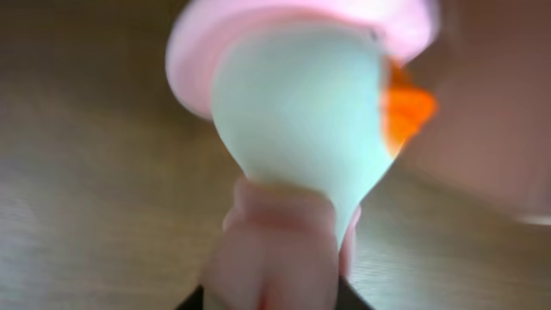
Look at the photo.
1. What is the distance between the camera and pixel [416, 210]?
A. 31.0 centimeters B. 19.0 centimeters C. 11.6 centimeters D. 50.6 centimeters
B. 19.0 centimeters
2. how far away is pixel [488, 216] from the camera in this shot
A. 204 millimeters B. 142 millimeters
A. 204 millimeters
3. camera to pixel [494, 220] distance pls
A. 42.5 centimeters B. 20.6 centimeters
B. 20.6 centimeters
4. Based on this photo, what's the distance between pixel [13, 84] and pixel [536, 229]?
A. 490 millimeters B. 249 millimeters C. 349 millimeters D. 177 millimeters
C. 349 millimeters
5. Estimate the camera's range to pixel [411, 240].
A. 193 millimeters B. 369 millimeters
A. 193 millimeters
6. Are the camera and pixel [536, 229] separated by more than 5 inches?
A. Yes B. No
A. Yes
